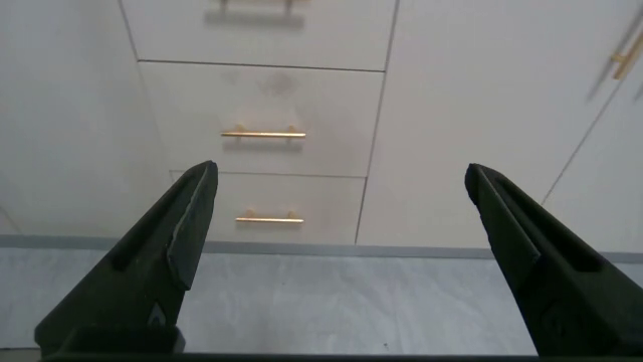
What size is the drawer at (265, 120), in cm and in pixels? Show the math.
Actual size ≈ 40.3 cm
Endpoints: (154, 115), (373, 125)
Apparent size = √((373 - 154)² + (125 - 115)²) = 219 px
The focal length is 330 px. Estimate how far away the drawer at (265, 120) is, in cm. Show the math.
Distance from the camera = focal length × actual size / apparent size = 330 × 40.3 / 219 = 60.7 cm
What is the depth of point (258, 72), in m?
0.550
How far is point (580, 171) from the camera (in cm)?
70.8
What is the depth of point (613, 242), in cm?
87.1
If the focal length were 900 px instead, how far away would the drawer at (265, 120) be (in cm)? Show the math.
Distance from the camera = focal length × actual size / apparent size = 900 × 40.3 / 219 = 165.6 cm
